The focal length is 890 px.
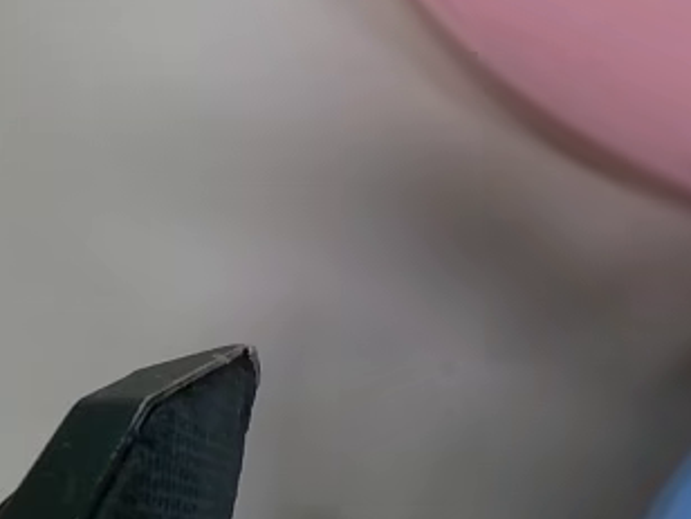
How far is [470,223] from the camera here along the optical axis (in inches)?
6.54

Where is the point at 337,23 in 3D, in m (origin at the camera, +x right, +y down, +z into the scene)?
(-0.001, -0.048, 0.187)

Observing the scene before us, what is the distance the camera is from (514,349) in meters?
0.154

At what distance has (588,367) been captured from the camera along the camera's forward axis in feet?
0.500

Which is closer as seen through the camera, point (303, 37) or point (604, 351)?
point (604, 351)

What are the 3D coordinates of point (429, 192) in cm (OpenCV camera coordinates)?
(1.6, -1.3, 16.9)

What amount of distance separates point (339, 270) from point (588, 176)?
52 mm

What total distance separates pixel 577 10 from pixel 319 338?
8.7 cm

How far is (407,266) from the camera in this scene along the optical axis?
0.532 feet

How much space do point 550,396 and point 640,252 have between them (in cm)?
3.4

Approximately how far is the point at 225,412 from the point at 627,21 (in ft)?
0.423

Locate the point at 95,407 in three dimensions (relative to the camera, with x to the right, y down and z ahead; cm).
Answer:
(-2.1, 1.3, 7.8)

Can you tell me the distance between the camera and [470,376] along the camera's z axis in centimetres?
15.2

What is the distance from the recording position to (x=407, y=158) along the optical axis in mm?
173

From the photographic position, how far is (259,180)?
6.71 inches

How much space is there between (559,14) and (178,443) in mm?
133

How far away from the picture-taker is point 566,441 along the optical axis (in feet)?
0.479

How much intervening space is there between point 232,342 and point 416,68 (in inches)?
2.67

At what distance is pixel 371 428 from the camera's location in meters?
0.147
